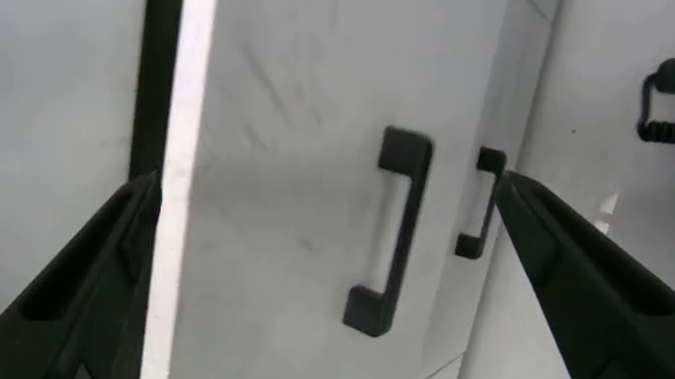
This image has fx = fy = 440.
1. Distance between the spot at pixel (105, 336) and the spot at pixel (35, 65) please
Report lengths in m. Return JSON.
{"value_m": 0.085}
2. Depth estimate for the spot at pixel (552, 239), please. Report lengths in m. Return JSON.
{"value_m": 0.104}
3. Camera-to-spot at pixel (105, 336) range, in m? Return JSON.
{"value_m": 0.085}
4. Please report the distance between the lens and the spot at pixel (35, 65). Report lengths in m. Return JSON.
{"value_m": 0.121}
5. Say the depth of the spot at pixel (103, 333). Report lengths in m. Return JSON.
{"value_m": 0.084}
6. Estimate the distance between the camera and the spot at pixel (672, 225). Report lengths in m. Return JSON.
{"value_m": 0.464}
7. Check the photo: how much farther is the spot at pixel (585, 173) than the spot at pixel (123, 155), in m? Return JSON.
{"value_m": 0.368}
